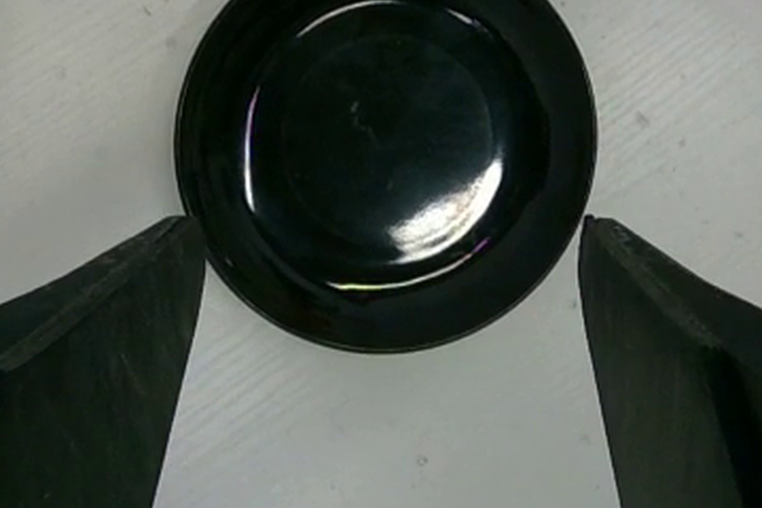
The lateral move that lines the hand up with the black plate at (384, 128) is 0.007m left.
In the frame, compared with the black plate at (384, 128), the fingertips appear lower.
